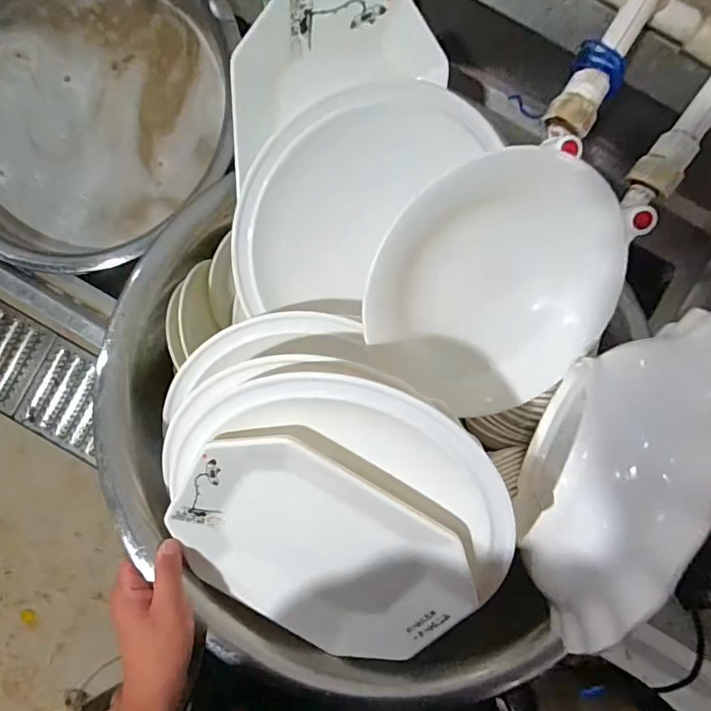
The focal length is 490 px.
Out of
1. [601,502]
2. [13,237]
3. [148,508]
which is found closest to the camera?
[601,502]

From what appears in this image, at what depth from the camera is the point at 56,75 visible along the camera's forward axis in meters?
0.694

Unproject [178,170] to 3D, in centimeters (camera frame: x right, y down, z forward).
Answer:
(-26.5, -26.7, 71.6)

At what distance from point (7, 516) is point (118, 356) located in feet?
4.323

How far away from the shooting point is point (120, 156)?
710mm

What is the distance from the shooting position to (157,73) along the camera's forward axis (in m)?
0.704

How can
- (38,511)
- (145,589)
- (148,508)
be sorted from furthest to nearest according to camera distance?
(38,511) → (148,508) → (145,589)

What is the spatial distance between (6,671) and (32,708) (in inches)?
7.73

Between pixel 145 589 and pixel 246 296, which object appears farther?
pixel 246 296

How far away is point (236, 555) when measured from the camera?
434 mm

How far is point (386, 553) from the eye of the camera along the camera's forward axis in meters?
0.423

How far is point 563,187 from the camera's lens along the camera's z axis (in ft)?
1.472

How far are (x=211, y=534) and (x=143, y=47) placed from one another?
686 millimetres

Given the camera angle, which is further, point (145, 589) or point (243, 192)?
point (243, 192)

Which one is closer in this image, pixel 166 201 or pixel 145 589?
pixel 145 589

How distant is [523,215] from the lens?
456 millimetres

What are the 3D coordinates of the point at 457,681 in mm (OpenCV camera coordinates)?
(95, 314, 455)

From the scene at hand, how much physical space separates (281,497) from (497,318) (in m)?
0.262

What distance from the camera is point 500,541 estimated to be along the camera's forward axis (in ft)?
1.280

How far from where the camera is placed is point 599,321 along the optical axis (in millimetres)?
495

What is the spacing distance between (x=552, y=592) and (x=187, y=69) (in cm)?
77.7

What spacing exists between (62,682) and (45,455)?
2.349 ft

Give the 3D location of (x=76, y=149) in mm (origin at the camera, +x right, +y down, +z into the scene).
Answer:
(-415, -300, 702)
